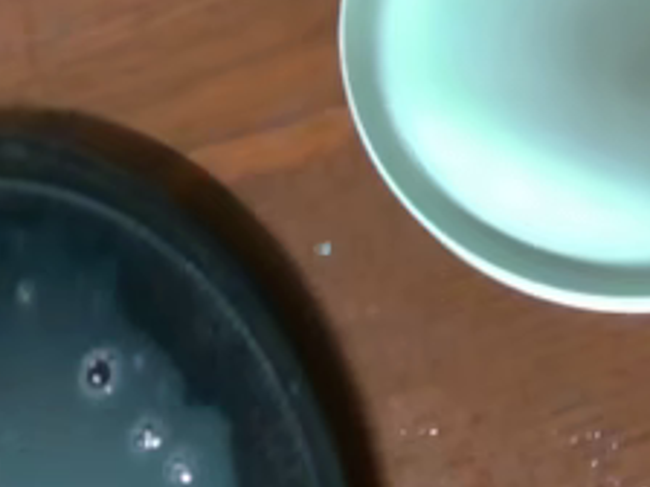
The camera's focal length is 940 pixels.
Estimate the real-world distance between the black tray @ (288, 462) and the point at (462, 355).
around 6.6 centimeters

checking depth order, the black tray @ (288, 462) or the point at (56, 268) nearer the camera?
the black tray @ (288, 462)

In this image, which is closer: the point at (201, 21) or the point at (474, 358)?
the point at (474, 358)

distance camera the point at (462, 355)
around 30.6 centimeters

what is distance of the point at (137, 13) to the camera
around 38.2 centimeters

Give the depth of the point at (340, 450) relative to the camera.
around 31.2 centimeters

